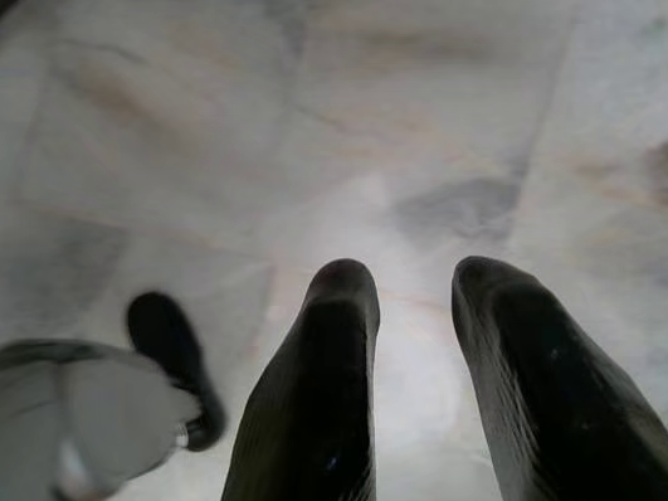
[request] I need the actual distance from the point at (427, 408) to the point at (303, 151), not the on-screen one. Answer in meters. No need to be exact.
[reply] 0.37
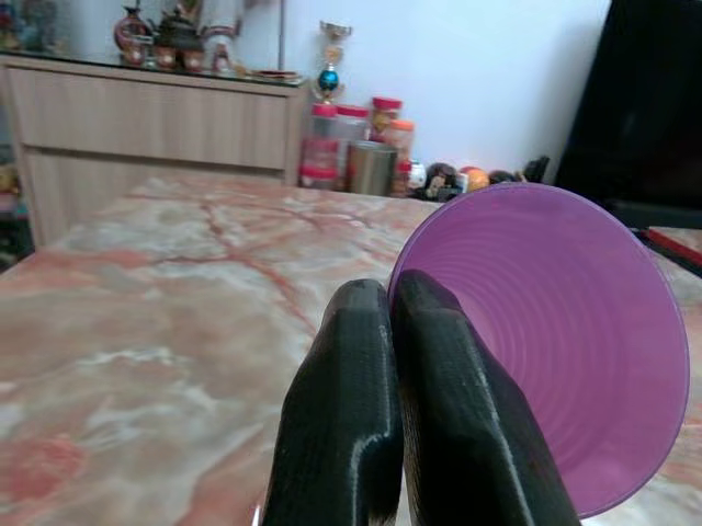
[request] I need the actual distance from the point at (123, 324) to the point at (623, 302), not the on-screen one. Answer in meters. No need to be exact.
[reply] 0.39
